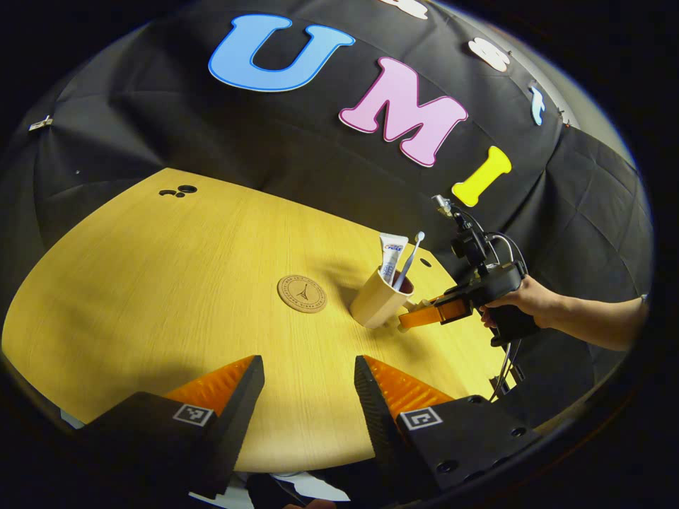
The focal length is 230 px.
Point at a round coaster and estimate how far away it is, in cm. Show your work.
Position in the image: (300, 292)
Endpoints: (278, 282), (324, 305)
Size in pixels = √((324 − 278)² + (305 − 282)²) = 51 px
Physical size ≈ 9.0 cm
Depth = focal length × physical size ÷ size in pixels = 230 × 9.0 ÷ 51 = 40.6 cm
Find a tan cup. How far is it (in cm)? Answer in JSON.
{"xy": [379, 299], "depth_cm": 34.9}
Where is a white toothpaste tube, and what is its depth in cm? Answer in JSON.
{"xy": [391, 241], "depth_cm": 35.6}
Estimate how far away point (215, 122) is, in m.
0.448
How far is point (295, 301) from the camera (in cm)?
35.4
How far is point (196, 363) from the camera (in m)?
0.205
